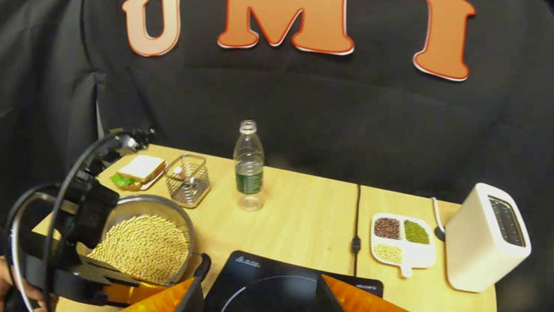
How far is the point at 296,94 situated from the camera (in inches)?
24.38

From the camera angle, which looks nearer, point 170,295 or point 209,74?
point 170,295

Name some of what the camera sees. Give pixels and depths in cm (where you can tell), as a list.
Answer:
- clear water bottle [248,167]
- white toaster [482,246]
- wire basket [187,180]
- plate [154,180]: 60.1 cm

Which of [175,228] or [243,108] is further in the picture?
[243,108]

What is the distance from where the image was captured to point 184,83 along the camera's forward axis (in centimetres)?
70.8

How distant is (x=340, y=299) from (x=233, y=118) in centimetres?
68.0

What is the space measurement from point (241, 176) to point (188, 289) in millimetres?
375

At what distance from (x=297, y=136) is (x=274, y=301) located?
1.643 feet

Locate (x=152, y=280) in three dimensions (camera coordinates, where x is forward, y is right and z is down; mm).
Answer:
(321, -213, 238)

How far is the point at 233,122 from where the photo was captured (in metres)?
0.737

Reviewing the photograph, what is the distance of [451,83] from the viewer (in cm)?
46.4

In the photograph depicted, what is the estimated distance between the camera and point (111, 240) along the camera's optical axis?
375mm

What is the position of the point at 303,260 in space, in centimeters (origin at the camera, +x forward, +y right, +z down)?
(41.6, 5.4, 22.3)

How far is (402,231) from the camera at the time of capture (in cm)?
46.9

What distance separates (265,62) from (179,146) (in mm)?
518

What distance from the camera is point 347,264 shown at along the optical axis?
0.407 meters

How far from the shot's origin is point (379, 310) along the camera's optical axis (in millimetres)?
90

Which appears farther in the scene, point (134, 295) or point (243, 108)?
point (243, 108)
